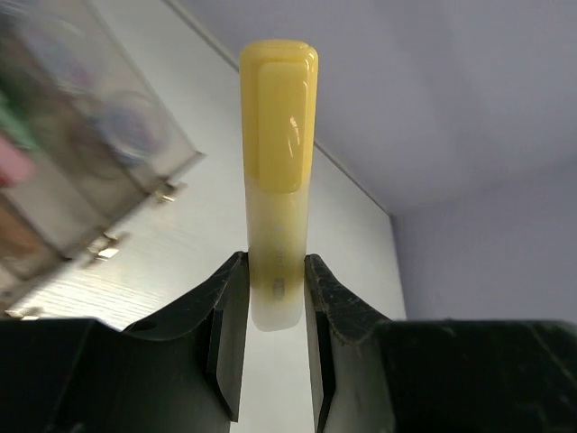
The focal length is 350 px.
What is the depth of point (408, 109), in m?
0.67
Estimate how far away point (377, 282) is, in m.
0.74
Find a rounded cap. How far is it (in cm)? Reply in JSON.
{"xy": [278, 171], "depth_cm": 11.8}
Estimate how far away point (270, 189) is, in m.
0.12
